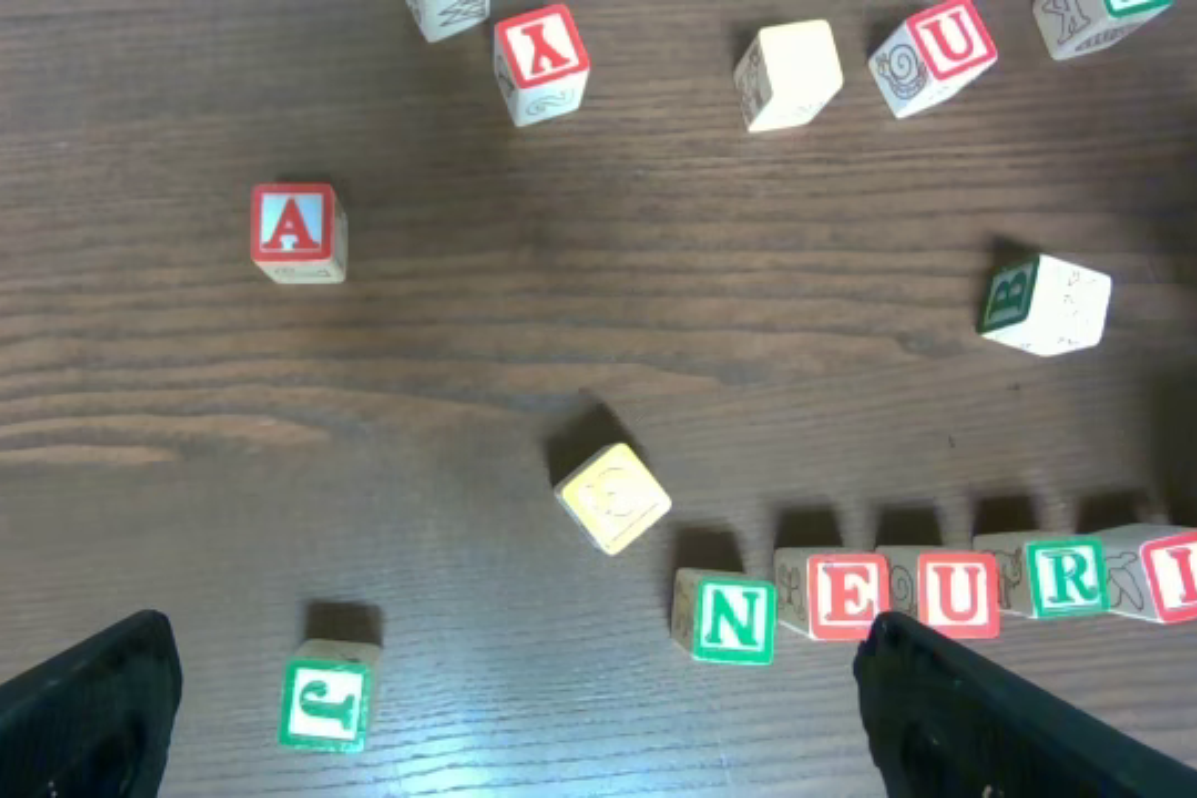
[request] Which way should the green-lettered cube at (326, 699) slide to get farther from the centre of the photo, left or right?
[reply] Left.
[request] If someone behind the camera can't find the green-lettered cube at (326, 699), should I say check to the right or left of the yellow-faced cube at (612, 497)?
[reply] Left.
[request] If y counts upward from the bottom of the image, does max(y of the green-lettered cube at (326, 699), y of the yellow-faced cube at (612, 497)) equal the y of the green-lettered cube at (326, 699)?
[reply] No.
